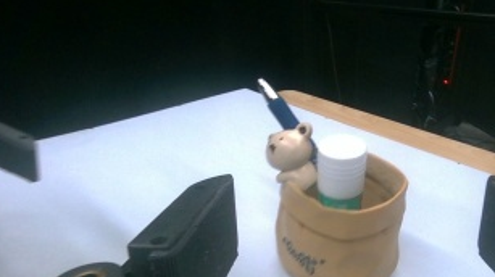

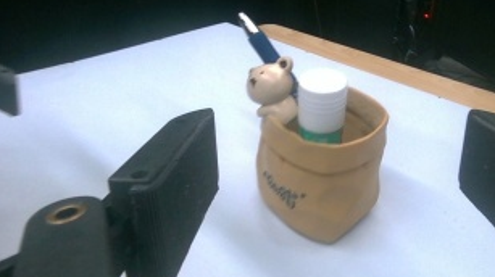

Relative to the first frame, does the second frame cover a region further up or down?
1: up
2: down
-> 2
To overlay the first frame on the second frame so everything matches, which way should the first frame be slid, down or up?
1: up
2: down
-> 1
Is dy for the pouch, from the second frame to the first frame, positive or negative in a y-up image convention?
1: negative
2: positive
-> 1
